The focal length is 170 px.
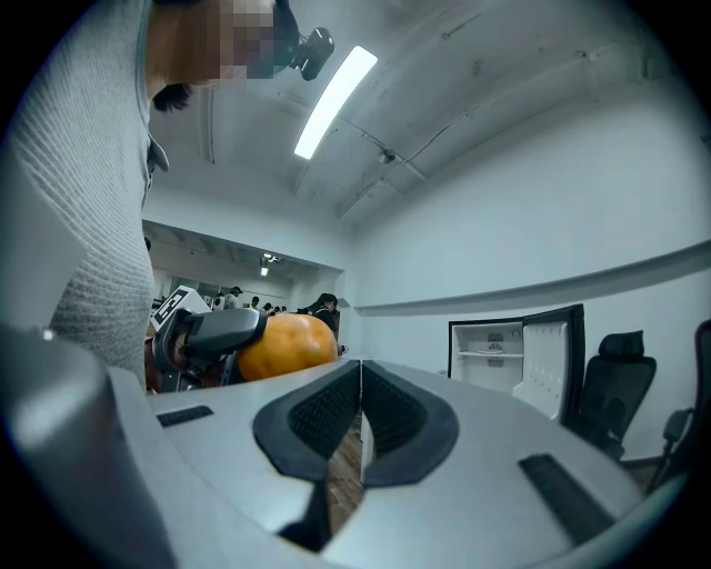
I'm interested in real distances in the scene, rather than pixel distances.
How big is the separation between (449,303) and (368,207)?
2.023 m

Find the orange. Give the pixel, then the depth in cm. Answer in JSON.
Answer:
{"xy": [288, 347], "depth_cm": 11.1}

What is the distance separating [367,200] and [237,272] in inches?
185.28

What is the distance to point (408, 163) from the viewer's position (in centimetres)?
172.8

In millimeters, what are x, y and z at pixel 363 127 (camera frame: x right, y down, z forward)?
(59, -1743, 1527)

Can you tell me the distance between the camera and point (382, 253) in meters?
2.425

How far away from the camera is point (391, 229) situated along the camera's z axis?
2.359m

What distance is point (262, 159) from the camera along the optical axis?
2.055 metres

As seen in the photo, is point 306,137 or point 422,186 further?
point 422,186

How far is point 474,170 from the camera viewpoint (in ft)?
4.508

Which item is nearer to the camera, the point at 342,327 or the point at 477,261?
the point at 477,261

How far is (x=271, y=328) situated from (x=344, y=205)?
302.1cm

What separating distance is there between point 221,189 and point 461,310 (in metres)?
3.588

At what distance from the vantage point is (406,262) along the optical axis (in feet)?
6.635

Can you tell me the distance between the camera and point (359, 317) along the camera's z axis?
2.797 m

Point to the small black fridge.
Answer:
[512, 363]

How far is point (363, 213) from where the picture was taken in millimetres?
2913

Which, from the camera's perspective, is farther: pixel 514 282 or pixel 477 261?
pixel 477 261

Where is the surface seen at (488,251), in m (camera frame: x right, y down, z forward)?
(1.123, -0.242, 1.235)
